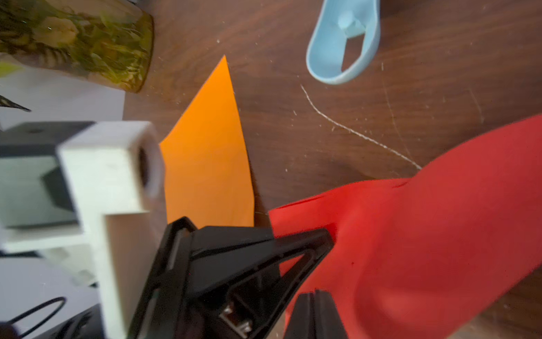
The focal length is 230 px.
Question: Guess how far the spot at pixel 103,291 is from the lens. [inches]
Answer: 4.0 in

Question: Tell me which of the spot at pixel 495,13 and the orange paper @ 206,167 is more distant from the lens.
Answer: the orange paper @ 206,167

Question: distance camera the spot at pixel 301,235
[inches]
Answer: 5.4 in

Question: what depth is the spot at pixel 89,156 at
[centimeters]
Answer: 8.7 cm

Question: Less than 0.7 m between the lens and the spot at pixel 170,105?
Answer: yes

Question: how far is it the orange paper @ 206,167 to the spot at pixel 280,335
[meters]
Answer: 0.232 m

